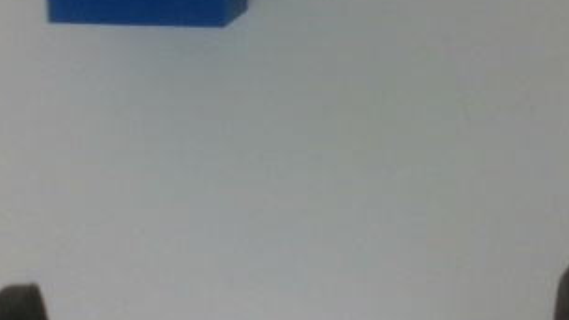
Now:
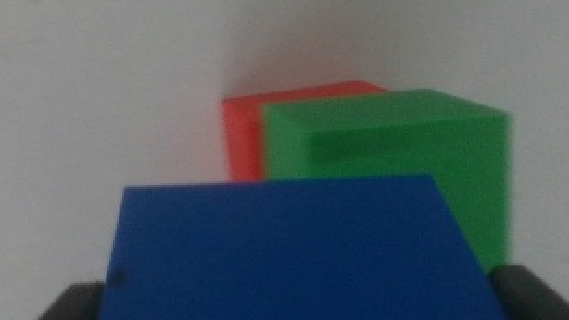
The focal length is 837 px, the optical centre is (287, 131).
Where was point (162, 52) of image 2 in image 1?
out of view
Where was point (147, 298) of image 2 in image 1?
on the gripper
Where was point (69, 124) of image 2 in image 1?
out of view
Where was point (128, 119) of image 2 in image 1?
out of view
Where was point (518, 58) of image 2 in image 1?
out of view
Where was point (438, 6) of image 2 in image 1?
out of view
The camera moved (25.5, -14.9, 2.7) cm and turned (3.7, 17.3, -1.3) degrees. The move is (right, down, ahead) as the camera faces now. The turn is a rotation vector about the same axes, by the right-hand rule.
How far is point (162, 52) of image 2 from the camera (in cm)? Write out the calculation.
Same point in image 1: out of view, so can't triangulate
Depth ~ 26.9 cm
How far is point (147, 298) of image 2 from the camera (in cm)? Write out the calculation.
Same point in image 1: it moves with the camera, so can't triangulate
Depth ~ 10.5 cm
